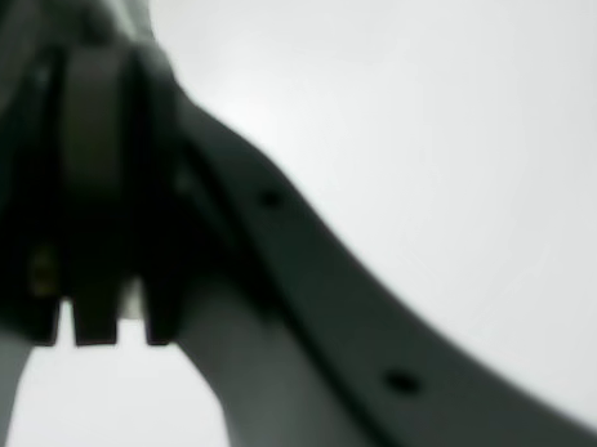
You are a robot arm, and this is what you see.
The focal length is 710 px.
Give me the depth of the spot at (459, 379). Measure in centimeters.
I'd estimate 6.6 cm.
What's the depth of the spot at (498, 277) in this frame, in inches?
I'd estimate 10.9 in.
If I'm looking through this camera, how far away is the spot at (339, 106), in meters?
0.210 m or so.
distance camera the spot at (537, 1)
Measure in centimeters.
About 24.5 cm.
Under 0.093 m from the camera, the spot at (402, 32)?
Nope
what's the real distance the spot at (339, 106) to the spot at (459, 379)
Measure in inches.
Straight line: 6.0 in.
